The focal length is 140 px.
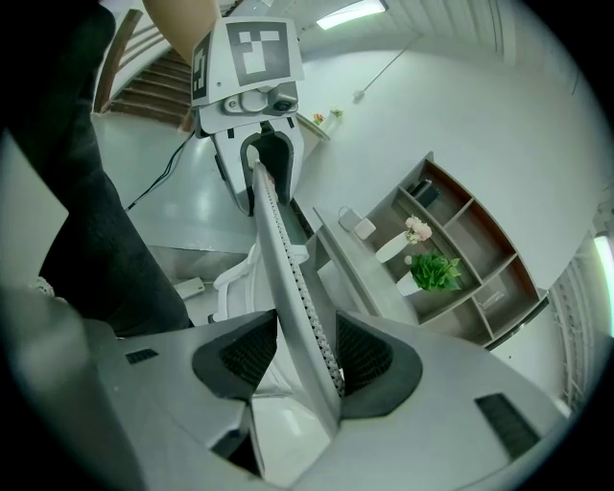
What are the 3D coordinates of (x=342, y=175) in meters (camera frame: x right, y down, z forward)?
(0.277, -0.532, 1.074)

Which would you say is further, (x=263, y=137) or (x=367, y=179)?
(x=367, y=179)

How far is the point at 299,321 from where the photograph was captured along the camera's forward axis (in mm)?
94

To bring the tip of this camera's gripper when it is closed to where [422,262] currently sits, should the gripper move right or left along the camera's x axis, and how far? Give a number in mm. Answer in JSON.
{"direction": "right", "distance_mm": 501}

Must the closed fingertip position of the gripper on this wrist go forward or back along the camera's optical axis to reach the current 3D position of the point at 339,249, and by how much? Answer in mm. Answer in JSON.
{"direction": "forward", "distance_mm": 445}

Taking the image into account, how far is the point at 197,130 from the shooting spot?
0.107 meters

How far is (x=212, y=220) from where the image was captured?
2.505 ft

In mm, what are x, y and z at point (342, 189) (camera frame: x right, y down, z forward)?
(276, -412, 1059)

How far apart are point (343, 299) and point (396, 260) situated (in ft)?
1.351

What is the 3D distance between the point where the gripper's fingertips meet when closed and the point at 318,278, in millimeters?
863

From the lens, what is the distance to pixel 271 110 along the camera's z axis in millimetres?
116

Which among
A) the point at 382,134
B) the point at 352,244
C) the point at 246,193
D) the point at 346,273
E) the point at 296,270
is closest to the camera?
the point at 296,270

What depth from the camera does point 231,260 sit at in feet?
2.463

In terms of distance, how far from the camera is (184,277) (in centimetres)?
66.9

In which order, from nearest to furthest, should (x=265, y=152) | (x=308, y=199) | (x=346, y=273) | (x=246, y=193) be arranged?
(x=246, y=193) → (x=265, y=152) → (x=346, y=273) → (x=308, y=199)

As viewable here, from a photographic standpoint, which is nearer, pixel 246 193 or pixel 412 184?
pixel 246 193

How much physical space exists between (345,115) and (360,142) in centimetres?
42.3

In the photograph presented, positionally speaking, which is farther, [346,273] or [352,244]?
[352,244]

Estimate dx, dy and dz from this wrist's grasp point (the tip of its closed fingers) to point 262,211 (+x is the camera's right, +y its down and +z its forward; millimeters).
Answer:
(-34, -82, 23)

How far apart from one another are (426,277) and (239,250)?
894 millimetres

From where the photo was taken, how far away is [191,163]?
937 mm

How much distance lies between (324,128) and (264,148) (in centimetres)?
143.1

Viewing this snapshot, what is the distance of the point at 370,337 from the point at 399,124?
1.261 m

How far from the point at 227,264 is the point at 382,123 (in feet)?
4.720

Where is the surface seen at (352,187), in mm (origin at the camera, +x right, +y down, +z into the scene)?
(334, -407, 1000)

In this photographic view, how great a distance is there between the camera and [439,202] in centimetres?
57.4

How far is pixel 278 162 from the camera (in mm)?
176
